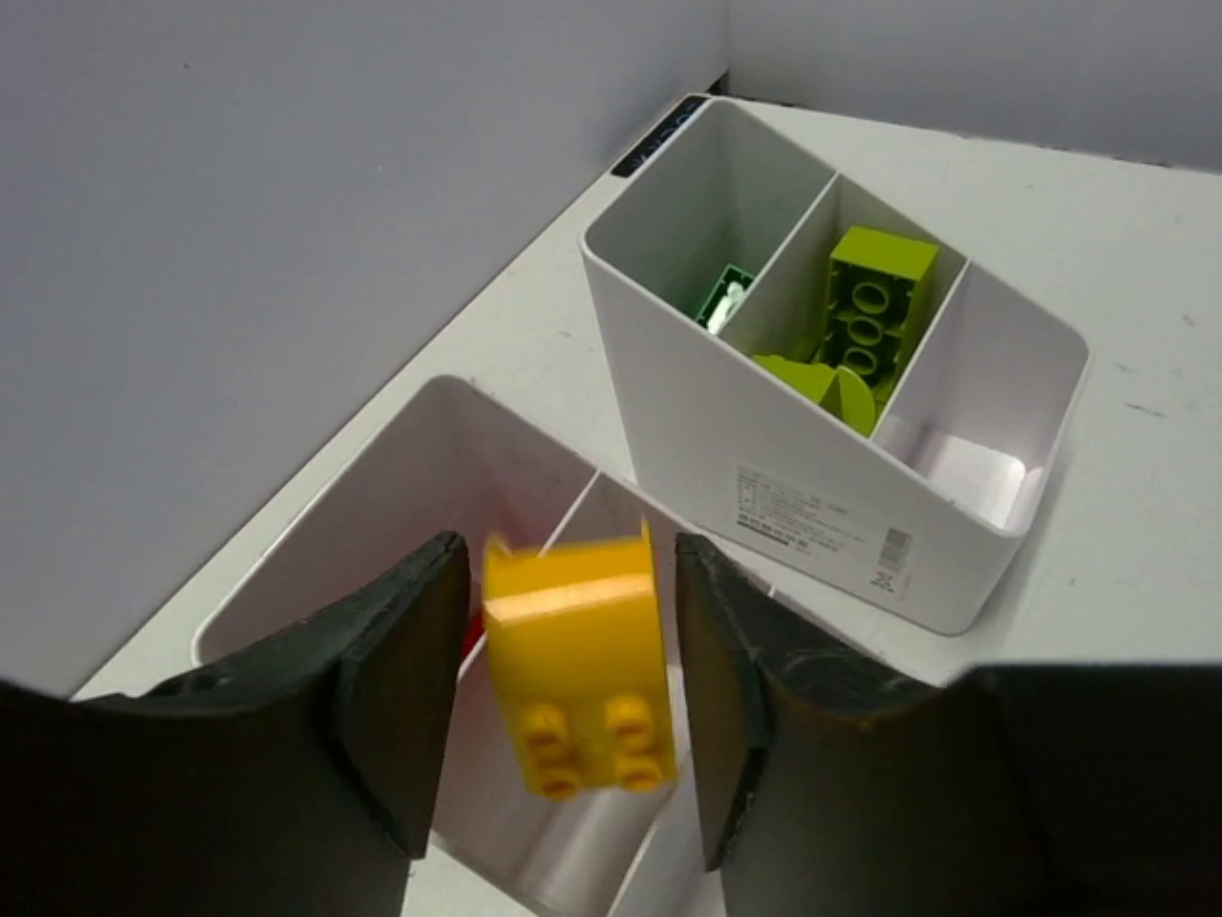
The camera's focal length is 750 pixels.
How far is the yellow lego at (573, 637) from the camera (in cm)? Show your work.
Actual span ≈ 4.6 cm
Edges: (564, 547), (590, 788)
Span in pixels = √((590 − 564)² + (788 − 547)²) = 242 px
Distance = focal length × actual span ÷ span in pixels = 750 × 4.6 ÷ 242 = 14.3 cm
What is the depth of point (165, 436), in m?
0.307
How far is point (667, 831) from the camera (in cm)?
17.2
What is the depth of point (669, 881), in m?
0.214
